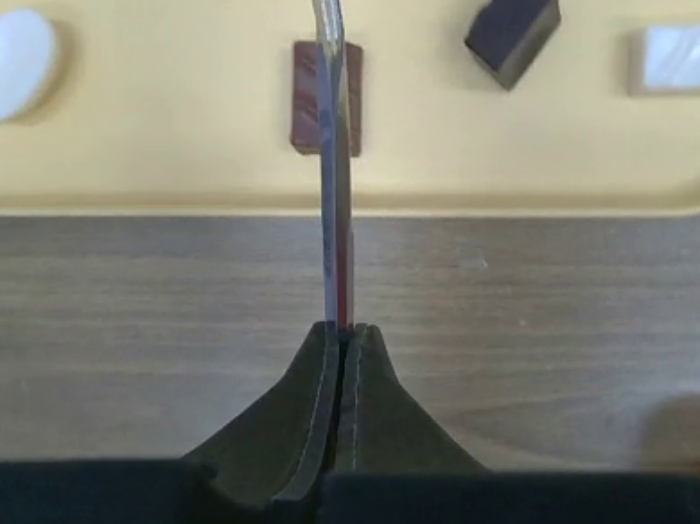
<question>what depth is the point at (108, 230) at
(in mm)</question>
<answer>From where the picture was taken, the point at (108, 230) is about 251 mm away.</answer>
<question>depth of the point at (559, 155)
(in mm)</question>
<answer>The distance between the lens and the point at (559, 155) is 220 mm.</answer>
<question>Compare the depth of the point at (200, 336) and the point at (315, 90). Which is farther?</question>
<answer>Between the point at (200, 336) and the point at (315, 90), the more distant from the lens is the point at (200, 336).</answer>
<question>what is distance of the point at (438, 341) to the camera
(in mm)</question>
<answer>In this image, the depth of the point at (438, 341) is roughly 236 mm.</answer>
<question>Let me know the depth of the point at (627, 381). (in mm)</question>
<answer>The image puts the point at (627, 381) at a depth of 227 mm.</answer>
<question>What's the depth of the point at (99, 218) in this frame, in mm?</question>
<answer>The camera depth at the point at (99, 218) is 251 mm.</answer>
